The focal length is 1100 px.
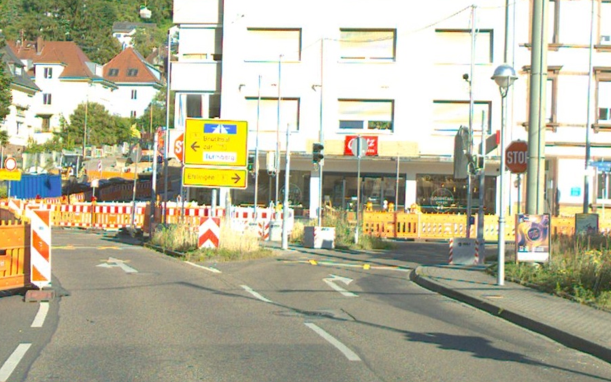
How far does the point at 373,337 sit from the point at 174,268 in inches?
451

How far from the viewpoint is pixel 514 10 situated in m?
48.3

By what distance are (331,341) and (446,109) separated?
3764 centimetres

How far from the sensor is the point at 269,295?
1762cm

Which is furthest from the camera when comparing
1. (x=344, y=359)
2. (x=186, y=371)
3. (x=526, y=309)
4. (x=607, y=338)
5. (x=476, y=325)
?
(x=526, y=309)

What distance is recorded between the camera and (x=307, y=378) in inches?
377

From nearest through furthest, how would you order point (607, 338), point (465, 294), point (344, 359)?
point (344, 359) → point (607, 338) → point (465, 294)

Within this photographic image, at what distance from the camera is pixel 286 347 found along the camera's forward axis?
11.2 metres

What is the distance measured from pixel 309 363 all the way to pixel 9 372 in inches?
110

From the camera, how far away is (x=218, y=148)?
95.3 ft

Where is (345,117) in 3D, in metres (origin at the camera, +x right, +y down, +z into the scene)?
(1.76, -3.14, 49.23)

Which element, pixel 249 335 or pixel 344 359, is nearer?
pixel 344 359

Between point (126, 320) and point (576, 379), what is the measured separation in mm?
5803

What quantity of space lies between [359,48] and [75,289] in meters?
32.8

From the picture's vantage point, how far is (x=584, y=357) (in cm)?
1137

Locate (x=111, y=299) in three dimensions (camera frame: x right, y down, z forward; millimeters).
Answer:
(-2900, 1556, 16361)

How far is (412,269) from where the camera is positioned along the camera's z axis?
25.1m

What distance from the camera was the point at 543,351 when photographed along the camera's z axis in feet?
37.8

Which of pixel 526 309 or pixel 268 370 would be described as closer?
pixel 268 370

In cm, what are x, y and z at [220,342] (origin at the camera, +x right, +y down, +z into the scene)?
(-90, 153, 1156)

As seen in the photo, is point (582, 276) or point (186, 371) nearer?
point (186, 371)

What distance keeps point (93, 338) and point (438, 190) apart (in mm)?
39686

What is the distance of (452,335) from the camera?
12.7 meters
